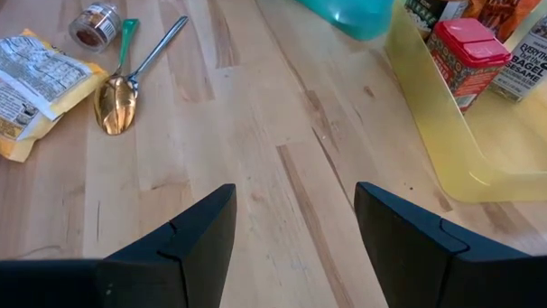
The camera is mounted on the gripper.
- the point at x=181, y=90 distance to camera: 13 inches
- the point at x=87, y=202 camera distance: 10 inches
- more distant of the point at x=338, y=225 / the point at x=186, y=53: the point at x=186, y=53
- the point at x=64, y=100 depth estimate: 11 inches
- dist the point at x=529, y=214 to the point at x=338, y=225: 7 inches
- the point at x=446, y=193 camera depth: 11 inches
